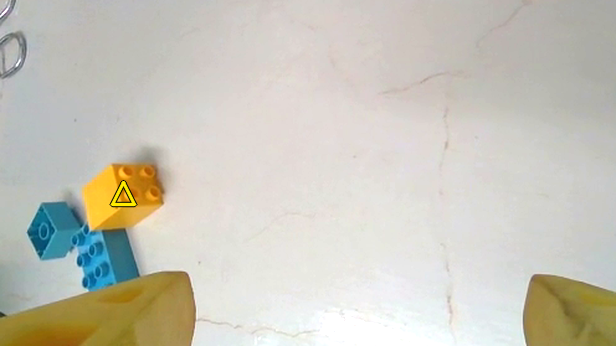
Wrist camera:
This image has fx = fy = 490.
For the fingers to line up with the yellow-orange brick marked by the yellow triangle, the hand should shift 6.0 inches left.
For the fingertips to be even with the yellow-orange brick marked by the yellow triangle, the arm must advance 7.5 inches.
